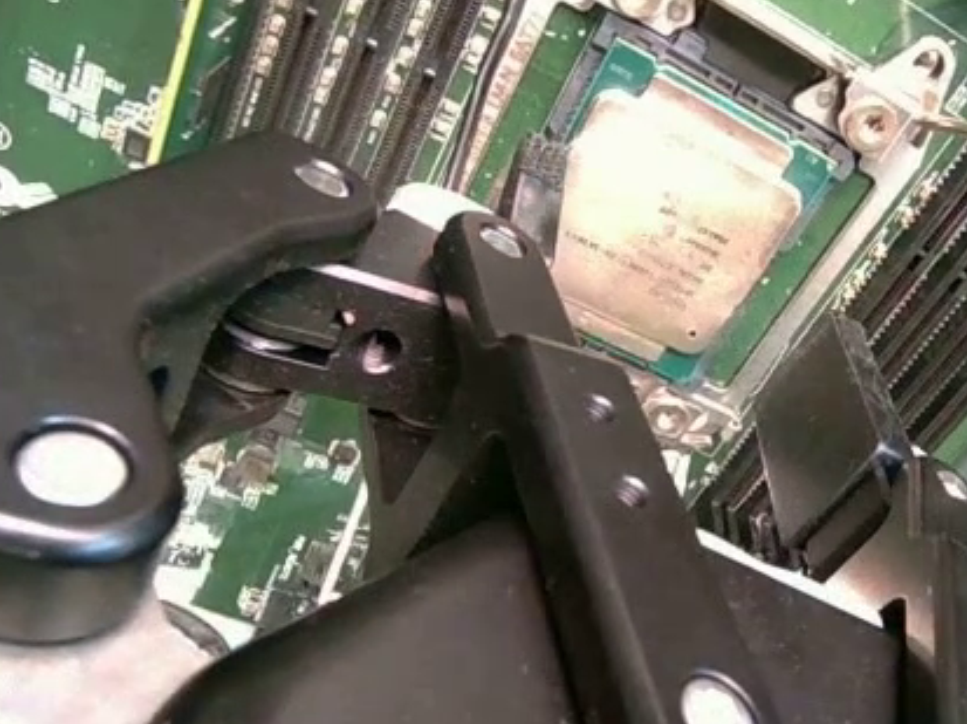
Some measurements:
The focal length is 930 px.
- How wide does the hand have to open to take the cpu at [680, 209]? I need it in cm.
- 4.2 centimetres
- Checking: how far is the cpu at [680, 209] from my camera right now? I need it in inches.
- 6.6 inches
